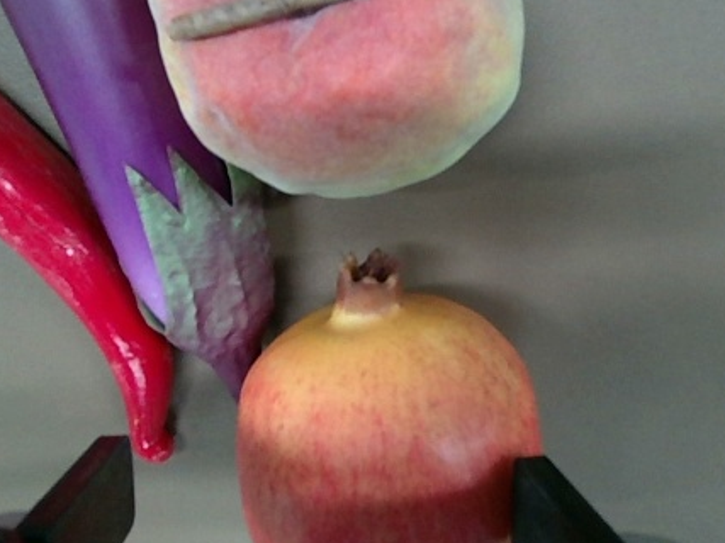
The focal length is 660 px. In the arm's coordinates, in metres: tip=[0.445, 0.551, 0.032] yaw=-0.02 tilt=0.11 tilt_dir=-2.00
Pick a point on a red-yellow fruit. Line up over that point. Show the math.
Red-yellow fruit: at (389, 447)
Spot straight below the gripper: (331, 455)
Error right in the image ≈ 0.016 m
Error up in the image ≈ 0.018 m
Image right, in the arm's axes = (cos(yaw), sin(yaw)) = (cos(-0.02), sin(-0.02)) = (1.000, -0.020)
Image up, in the arm's axes = (-sin(yaw), cos(yaw)) = (0.020, 1.000)
Move = error right × image right + error up × image up = 0.016 × (1.000, -0.020) + 0.018 × (0.020, 1.000) = (0.016, 0.018) m
Goal = tip + move = (0.445, 0.551) + (0.016, 0.018) = (0.461, 0.569) m
Length of the move = √(0.016² + 0.018²) = 0.024 m
Lined up already (within 0.02 m)? 0.024 ≥ 0.02, so no
